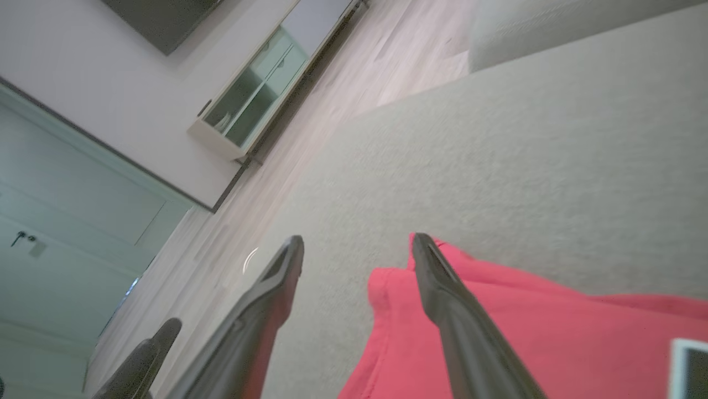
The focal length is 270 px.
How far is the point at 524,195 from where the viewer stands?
18.6cm

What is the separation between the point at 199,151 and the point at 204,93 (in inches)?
16.83

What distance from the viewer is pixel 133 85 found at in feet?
5.787

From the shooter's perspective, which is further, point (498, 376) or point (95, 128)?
point (95, 128)

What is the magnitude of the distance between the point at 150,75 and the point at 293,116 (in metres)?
1.045

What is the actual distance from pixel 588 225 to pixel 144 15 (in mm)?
2551

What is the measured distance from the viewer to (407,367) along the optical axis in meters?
0.158

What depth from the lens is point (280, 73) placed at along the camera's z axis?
2227 mm

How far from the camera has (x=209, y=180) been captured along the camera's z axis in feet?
6.945

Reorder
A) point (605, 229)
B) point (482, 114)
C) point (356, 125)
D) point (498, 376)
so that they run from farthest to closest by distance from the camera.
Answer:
point (356, 125), point (482, 114), point (605, 229), point (498, 376)

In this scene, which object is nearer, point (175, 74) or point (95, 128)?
point (95, 128)

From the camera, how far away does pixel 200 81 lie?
2012mm

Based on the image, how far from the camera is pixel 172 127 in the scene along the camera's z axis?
6.307 feet

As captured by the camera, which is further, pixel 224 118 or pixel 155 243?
pixel 155 243

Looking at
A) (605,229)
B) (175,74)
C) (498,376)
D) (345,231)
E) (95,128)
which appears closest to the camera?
(498,376)

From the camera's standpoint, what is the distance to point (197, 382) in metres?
0.056

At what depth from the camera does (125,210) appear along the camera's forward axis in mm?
2214

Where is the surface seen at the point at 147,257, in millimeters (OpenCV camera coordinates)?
(-1865, 329, 2425)

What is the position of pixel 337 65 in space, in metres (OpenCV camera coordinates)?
(-0.152, -1.365, 2.377)

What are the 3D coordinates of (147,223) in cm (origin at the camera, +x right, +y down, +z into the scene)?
(-180.2, 1.8, 234.5)

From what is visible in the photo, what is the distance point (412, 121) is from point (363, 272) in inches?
8.27

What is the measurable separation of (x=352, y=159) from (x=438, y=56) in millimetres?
1125

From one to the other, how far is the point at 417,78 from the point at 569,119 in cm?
122.0
